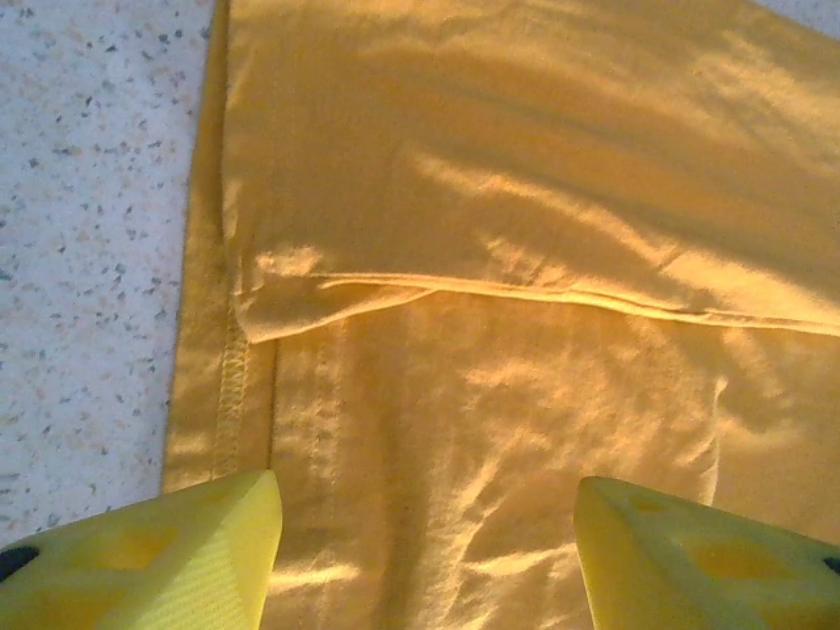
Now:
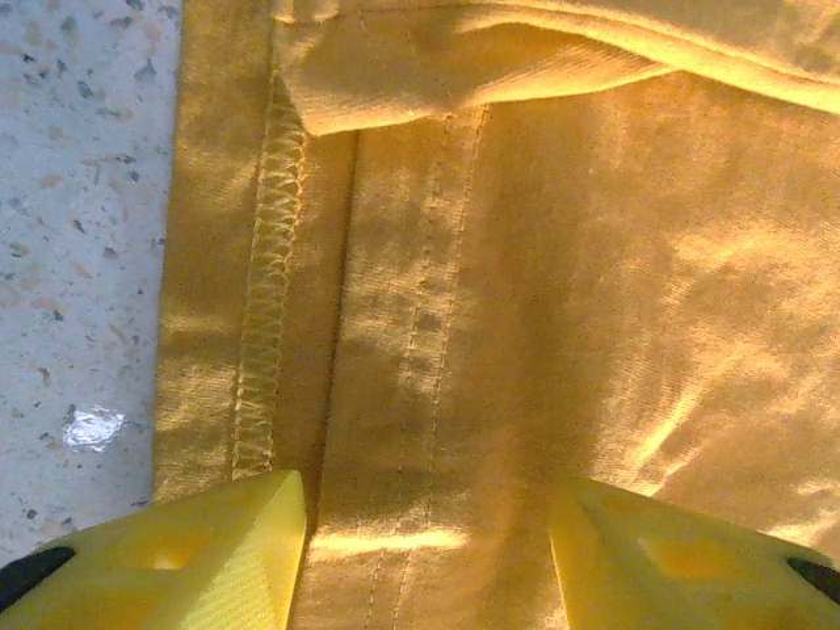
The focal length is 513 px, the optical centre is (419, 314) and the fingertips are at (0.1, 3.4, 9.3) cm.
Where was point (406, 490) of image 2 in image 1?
[317, 541]
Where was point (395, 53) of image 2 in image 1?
[293, 300]
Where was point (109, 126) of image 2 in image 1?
[140, 343]
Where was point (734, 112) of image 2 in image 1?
[487, 302]
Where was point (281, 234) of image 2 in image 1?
[236, 393]
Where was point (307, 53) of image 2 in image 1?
[249, 306]
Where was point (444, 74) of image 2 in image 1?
[319, 306]
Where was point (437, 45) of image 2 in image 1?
[314, 294]
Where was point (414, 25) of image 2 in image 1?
[302, 286]
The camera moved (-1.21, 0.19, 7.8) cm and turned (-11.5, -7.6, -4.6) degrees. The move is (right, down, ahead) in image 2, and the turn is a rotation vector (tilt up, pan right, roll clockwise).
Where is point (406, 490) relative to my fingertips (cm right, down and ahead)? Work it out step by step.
Match in image 1: (317, 541)
Lens distortion: small
Corrected for the turn = (317, 541) rotated by (11.5, 7.6, 4.6) degrees = (378, 418)
Disparity in y = 418 − 490 = -72 px
Pixels from centre = 418 − 314 = 104 px
Depth = (focal length × move down − pixels from centre × move ahead) ÷ disparity = (513 × 0.19 − 104 × 7.8) ÷ (-72) = (97.47 − 811.2) ÷ (-72) = -713.73 ÷ (-72) = 9.9 cm
Right of the camera = (x − centre x) × depth ÷ focal length = (406 − 419) × 9.9 ÷ 513 = -0.3 cm
Down from the camera = (y − centre y) × depth ÷ focal length = (490 − 314) × 9.9 ÷ 513 = 3.4 cm
Offset = (right, down, depth) − fingertips = (-0.3, 3.4, 9.9) − (0.1, 3.4, 9.3) = (-0.4, 0.0, 0.6) cm
Is that point where the fingertips would close? maybe
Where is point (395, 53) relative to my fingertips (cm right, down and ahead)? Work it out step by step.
Match in image 1: (293, 300)
Lens distortion: small
Corrected for the turn = (293, 300) rotated by (11.5, 7.6, 4.6) degrees = (367, 189)
Disparity in y = 189 − 53 = 136 px
Pixels from centre = 189 − 314 = -125 px
Depth = (focal length × move down − pixels from centre × move ahead) ÷ disparity = (513 × 0.19 − (-125) × 7.8) ÷ 136 = (97.47 − (-975)) ÷ 136 = 1072.47 ÷ 136 = 7.9 cm
Right of the camera = (x − centre x) × depth ÷ focal length = (395 − 419) × 7.9 ÷ 513 = -0.4 cm
Down from the camera = (y − centre y) × depth ÷ focal length = (53 − 314) × 7.9 ÷ 513 = -4.0 cm
Offset = (right, down, depth) − fingertips = (-0.4, -4.0, 7.9) − (0.1, 3.4, 9.3) = (-0.5, -7.4, -1.4) cm
Is that point where the fingertips would close? no
